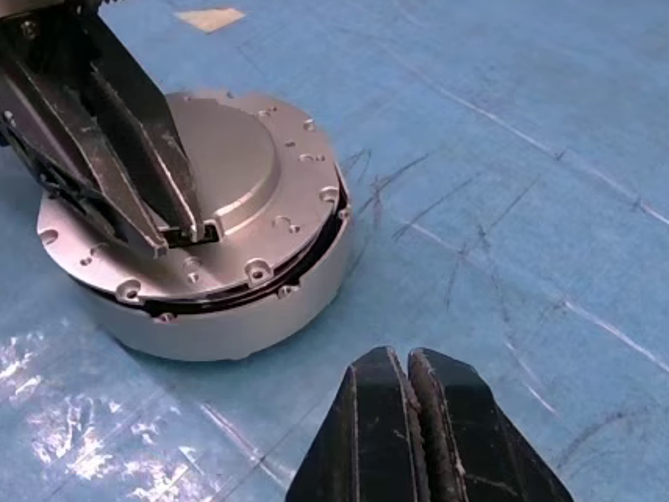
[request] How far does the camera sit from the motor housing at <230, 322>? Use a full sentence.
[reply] Along the camera's viewing axis, the motor housing at <230, 322> is 179 millimetres out.
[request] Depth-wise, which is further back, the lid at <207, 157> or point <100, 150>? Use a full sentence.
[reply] Comparing how far the lid at <207, 157> and point <100, 150> are from the camera, the farther is the lid at <207, 157>.
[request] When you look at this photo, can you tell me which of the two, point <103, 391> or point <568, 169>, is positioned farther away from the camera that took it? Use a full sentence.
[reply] Between point <103, 391> and point <568, 169>, the one lying at greater depth is point <568, 169>.
